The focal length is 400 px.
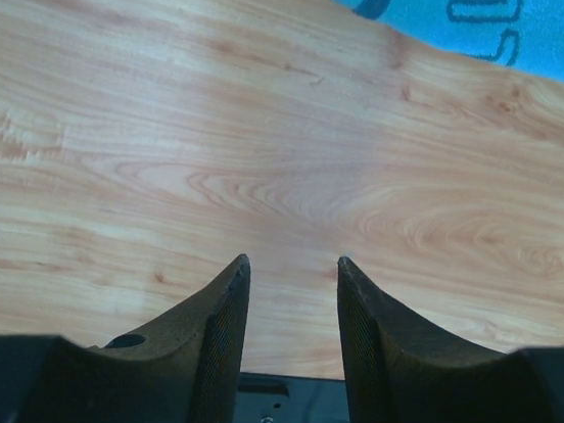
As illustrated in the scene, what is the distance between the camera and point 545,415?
0.031 meters

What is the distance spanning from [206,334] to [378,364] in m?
0.034

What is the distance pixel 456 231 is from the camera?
0.305 meters

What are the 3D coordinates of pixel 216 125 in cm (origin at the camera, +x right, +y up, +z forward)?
(-3.9, 5.2, 24.0)

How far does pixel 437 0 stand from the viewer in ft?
0.690

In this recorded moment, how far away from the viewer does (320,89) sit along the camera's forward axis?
238mm

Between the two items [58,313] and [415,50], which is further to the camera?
[58,313]

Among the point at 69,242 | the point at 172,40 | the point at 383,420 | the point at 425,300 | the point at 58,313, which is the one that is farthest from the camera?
the point at 425,300

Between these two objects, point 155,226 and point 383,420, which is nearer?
point 383,420

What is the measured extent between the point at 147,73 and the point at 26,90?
0.212 ft

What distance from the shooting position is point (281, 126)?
24.6cm

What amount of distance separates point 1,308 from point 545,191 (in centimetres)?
40.7

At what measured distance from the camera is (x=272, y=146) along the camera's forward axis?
0.252m

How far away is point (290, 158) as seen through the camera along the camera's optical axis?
25.7 cm

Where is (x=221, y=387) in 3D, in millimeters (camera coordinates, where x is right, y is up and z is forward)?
(-14, -40, 92)

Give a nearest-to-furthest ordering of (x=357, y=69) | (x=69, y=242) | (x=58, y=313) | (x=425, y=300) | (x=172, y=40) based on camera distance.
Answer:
1. (x=172, y=40)
2. (x=357, y=69)
3. (x=69, y=242)
4. (x=58, y=313)
5. (x=425, y=300)

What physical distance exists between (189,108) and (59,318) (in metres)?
0.183

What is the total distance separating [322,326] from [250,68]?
213 mm

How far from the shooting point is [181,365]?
0.060 metres

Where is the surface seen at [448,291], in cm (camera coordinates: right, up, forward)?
(14.2, -6.9, 33.5)

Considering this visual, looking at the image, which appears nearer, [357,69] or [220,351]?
[220,351]

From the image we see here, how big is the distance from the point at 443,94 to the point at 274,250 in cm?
15.5

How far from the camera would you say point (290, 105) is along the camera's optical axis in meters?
0.241
